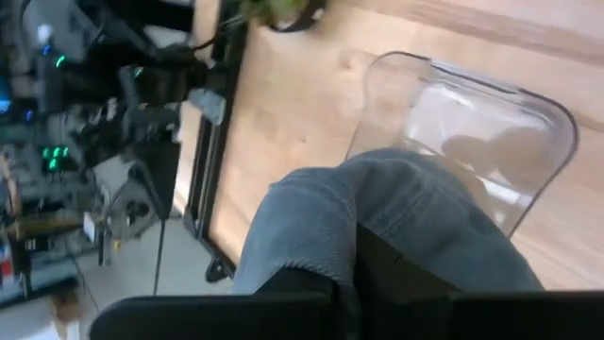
From the camera, how far is the bin at pixel column 477, row 117 (inches)? Just the number.
Answer: 12.6
which is deeper the surface at column 211, row 272 or the surface at column 358, row 237
Answer: surface at column 211, row 272
If I'm looking through this camera, how far away is the hat at pixel column 396, row 212 (inches)? Just the number.
Answer: 4.7
